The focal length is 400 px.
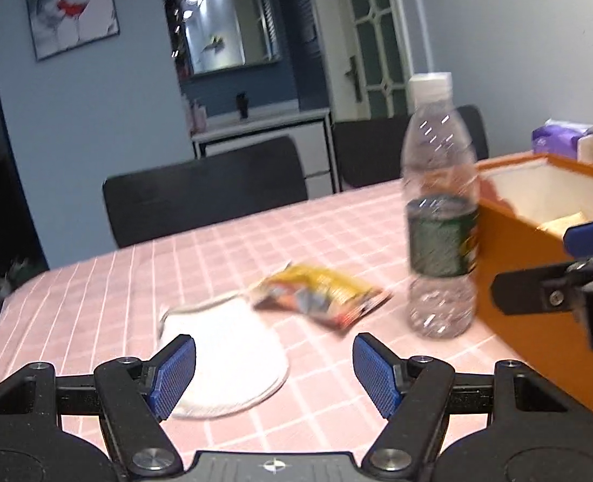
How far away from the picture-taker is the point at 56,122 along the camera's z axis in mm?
1672

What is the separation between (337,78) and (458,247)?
1.987 m

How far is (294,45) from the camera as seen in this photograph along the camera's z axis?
2.412 metres

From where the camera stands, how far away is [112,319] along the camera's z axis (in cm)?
46.8

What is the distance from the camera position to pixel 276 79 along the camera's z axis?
8.406 feet

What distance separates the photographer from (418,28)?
1274mm

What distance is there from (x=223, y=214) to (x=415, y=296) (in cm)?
51.7

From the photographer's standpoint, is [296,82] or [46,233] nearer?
[46,233]

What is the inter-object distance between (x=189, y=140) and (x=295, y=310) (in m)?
1.705

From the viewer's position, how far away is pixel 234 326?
1.367ft

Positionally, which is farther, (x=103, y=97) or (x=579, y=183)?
(x=103, y=97)

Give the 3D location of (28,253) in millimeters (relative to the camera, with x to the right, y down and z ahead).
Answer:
(-2379, 107, 3020)

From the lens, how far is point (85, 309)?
502 mm

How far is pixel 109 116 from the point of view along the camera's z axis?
1759 mm

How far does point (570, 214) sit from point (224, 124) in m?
2.314

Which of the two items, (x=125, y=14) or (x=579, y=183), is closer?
(x=579, y=183)

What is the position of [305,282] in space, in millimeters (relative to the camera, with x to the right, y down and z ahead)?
(10, 42, 409)

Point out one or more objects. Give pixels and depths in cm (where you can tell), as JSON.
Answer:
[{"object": "tissue pack", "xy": [561, 139], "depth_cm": 78.1}, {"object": "clear water bottle", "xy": [439, 220]}, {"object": "yellow snack packet", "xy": [321, 296], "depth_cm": 39.1}, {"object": "white soft mitt", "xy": [226, 361], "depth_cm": 36.1}]
